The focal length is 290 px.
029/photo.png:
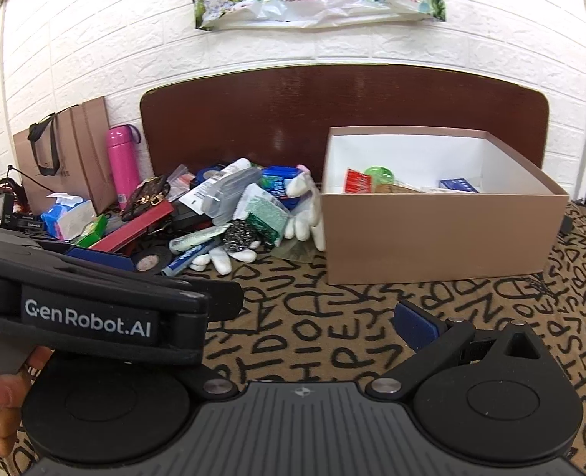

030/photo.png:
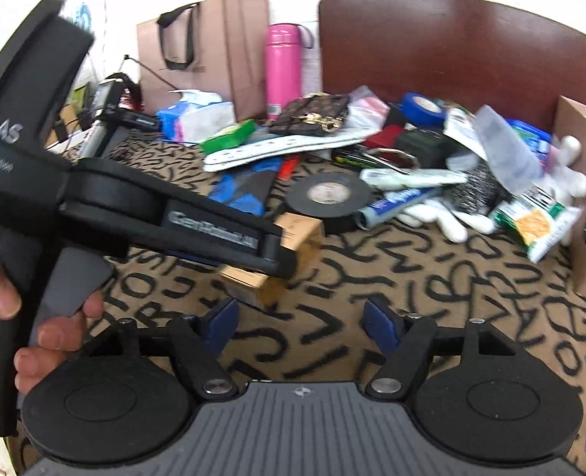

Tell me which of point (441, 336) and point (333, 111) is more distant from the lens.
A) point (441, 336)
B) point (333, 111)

B

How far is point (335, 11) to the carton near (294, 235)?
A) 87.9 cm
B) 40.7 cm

B

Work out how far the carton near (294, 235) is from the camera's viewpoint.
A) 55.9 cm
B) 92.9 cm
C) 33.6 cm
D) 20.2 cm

D

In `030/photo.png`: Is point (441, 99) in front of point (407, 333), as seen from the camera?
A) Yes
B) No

B

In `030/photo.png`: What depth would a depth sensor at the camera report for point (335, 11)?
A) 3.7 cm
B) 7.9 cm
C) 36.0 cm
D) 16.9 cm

C

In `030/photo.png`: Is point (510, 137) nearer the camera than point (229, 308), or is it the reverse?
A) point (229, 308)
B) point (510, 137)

A

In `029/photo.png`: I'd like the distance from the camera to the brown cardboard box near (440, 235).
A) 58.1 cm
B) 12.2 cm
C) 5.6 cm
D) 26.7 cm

D

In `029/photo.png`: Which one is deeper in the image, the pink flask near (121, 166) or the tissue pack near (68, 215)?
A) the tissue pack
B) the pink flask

B

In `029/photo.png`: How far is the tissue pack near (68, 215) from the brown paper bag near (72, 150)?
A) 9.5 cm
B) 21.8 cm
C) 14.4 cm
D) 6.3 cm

C

